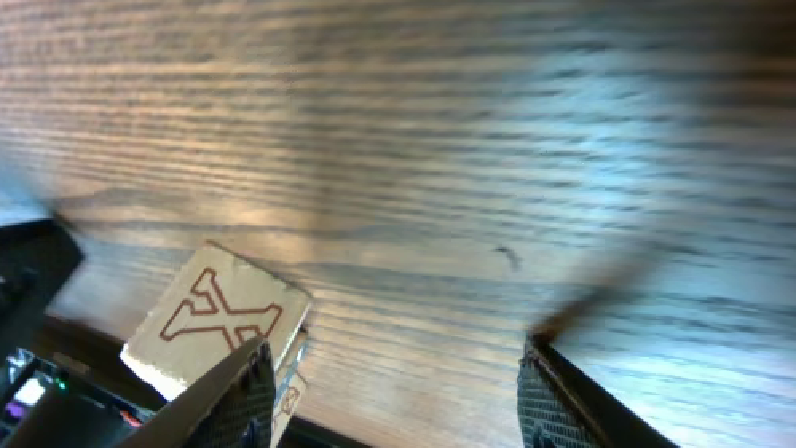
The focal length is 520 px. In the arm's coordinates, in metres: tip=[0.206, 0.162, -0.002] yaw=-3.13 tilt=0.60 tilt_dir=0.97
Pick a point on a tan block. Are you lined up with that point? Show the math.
Tan block: at (228, 302)
Where the gripper would land if it went straight down: (418, 308)
Error right in the image ~ -0.042 m
Error up in the image ~ -0.015 m
Image right, in the arm's axes = (cos(yaw), sin(yaw)) = (cos(-3.13), sin(-3.13)) = (-1.000, -0.012)
Image up, in the arm's axes = (-sin(yaw), cos(yaw)) = (0.012, -1.000)
Move = error right * image right + error up * image up = -0.042 * (-1.000, -0.012) + (-0.015) * (0.012, -1.000) = (0.042, 0.016) m
New position = tip + move = (0.206, 0.162) + (0.042, 0.016) = (0.248, 0.178) m
Length of the move = sqrt(0.042**2 + 0.016**2) = 0.045 m
Lined up (within 0.02 m)? 0.045 >= 0.02, so no
